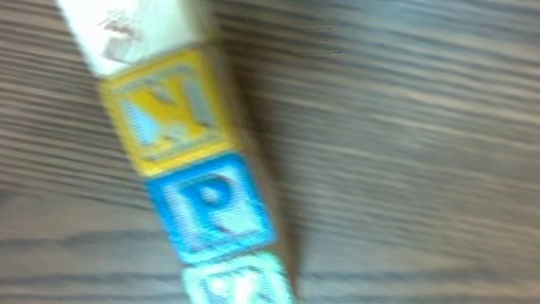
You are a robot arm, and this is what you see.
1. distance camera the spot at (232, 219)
13.8 centimetres
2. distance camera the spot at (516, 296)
17.1 centimetres
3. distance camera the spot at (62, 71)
16.1 centimetres
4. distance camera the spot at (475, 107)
15.4 centimetres
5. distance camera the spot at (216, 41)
15.5 centimetres
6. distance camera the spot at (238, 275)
14.5 centimetres
